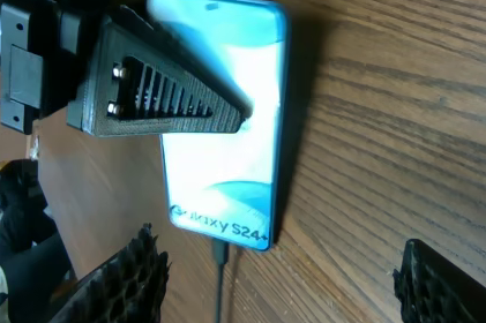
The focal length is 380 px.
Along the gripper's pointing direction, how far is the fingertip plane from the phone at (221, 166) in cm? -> 11.7cm
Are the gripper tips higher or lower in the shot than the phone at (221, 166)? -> lower
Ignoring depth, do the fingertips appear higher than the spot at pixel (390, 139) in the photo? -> no
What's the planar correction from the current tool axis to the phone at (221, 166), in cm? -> 4.0cm left / 4.5cm down
